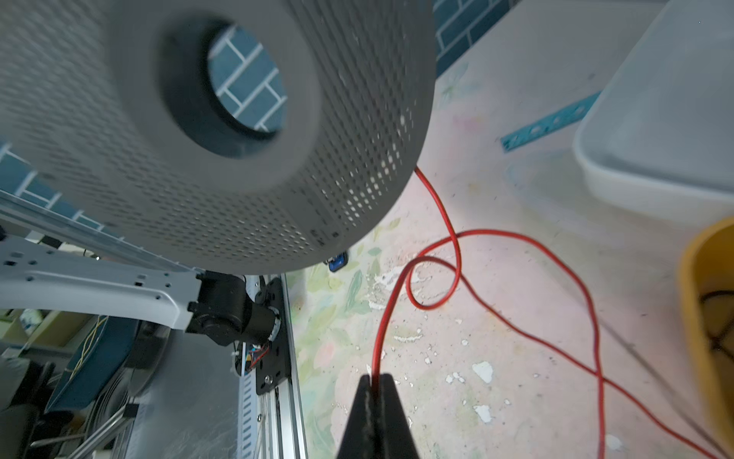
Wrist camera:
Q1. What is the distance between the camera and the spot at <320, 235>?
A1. 6.3 inches.

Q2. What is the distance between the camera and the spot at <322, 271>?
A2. 18.9 inches.

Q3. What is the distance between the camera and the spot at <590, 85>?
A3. 13.8 inches.

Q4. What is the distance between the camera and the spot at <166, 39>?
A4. 4.3 inches.

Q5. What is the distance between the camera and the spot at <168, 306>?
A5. 13.3 inches.

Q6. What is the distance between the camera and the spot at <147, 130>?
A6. 4.6 inches.

